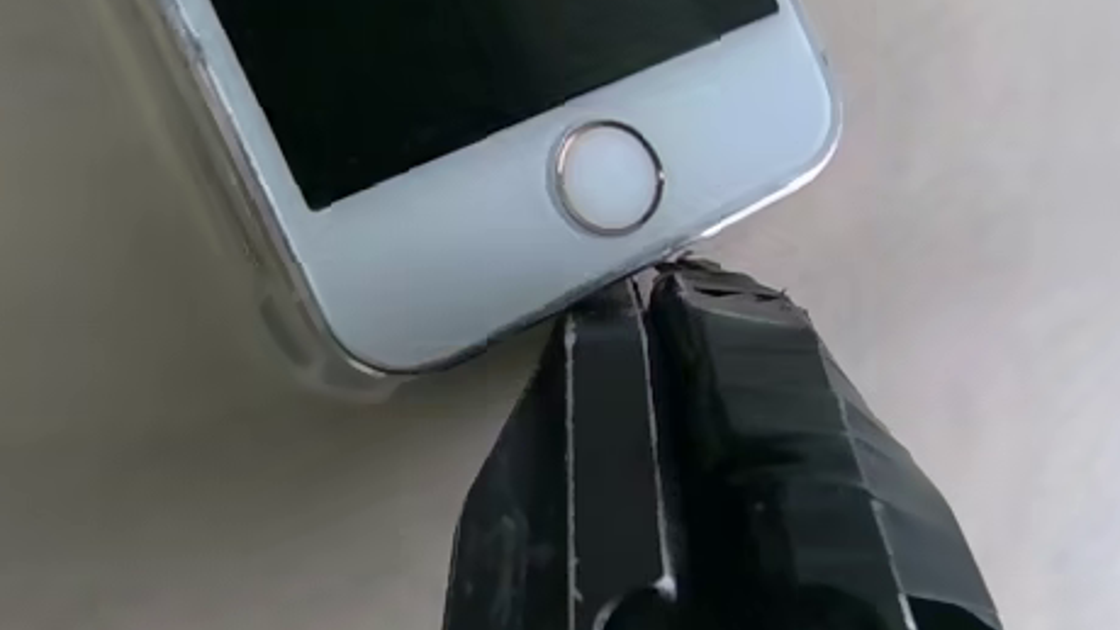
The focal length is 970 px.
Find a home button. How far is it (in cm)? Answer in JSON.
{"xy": [609, 171], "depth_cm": 9.3}
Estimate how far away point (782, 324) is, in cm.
7.6
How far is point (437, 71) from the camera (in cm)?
8.6
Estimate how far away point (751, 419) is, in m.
0.066
